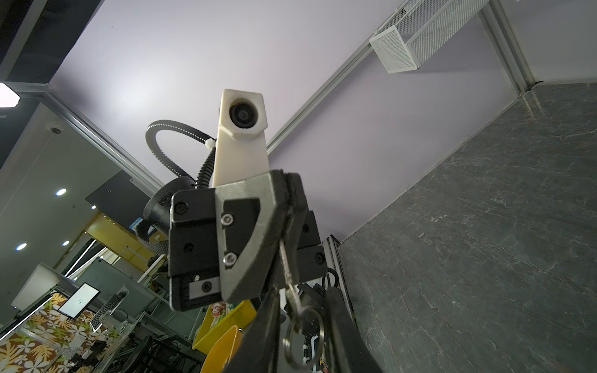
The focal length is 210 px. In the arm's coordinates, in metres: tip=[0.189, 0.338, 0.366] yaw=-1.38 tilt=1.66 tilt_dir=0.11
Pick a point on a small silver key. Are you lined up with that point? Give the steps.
Small silver key: at (286, 264)
Spot straight below the gripper: (299, 298)
Error right in the picture ≈ 0.008 m (measured parallel to the ground, though from here the point appears left of the landing spot)
Error up in the picture ≈ -0.001 m
Picture right, in the arm's axes = (cos(yaw), sin(yaw)) = (cos(-1.38), sin(-1.38)) = (0.190, -0.982)
Picture up, in the arm's axes = (-sin(yaw), cos(yaw)) = (0.982, 0.190)
Move = error right × picture right + error up × picture up = 0.008 × (0.190, -0.982) + (-0.001) × (0.982, 0.190) = (0.001, -0.008) m
New position = tip + move = (0.189, 0.338) + (0.001, -0.008) = (0.190, 0.330) m
Distance to move = √(0.001² + (-0.008)²) = 0.008 m
Lined up (within 0.02 m)? 0.008 < 0.02, so yes
